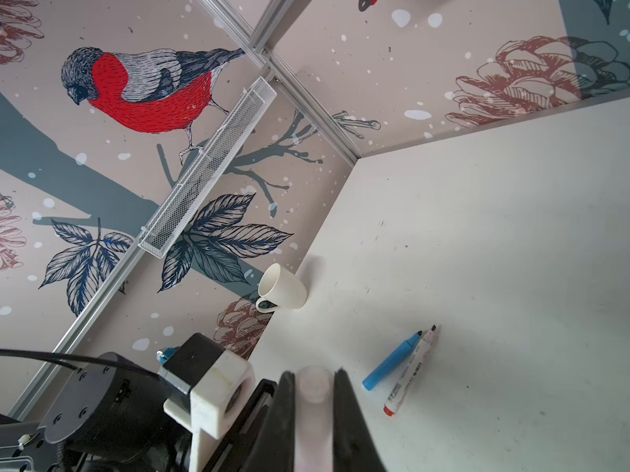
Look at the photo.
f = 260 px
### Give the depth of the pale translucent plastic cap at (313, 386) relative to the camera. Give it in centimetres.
Close to 8.6 cm.

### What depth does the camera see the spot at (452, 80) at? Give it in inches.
Depth: 20.7 in.

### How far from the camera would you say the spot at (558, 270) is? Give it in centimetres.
Somewhere near 32.0 cm.

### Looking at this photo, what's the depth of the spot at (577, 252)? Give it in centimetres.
It's roughly 31.6 cm from the lens.

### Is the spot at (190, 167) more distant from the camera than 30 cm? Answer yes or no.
yes

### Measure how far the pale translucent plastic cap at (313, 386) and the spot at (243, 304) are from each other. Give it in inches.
My estimate is 28.3 in.

